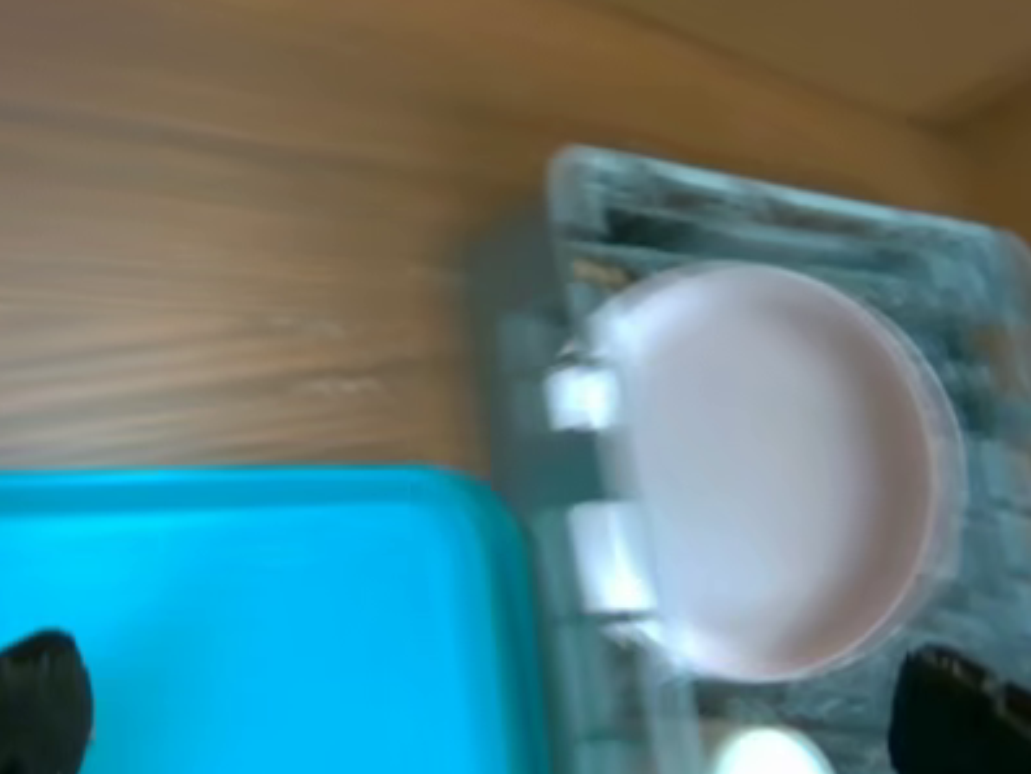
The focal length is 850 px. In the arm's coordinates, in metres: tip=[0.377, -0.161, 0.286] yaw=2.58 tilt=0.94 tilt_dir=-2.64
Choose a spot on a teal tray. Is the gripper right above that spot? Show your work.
Teal tray: pixel (338, 725)
Going straight down, the gripper lands at: (70, 665)
Offset right in the picture ≈ 0.114 m
Offset up in the picture ≈ -0.024 m
Picture right, in the arm's axes = (cos(yaw), sin(yaw)) = (cos(2.58), sin(2.58)) = (-0.846, 0.533)
Picture up, in the arm's axes = (-sin(yaw), cos(yaw)) = (-0.533, -0.846)
Move = offset right × picture right + offset up × picture up = 0.114 × (-0.846, 0.533) + (-0.024) × (-0.533, -0.846) = (-0.084, 0.081) m
Target = tip + move = (0.377, -0.161) + (-0.084, 0.081) = (0.293, -0.080) m
Distance to move = √((-0.084)² + 0.081²) = 0.117 m
Lined up (within 0.02 m)? 0.117 ≥ 0.02, so no
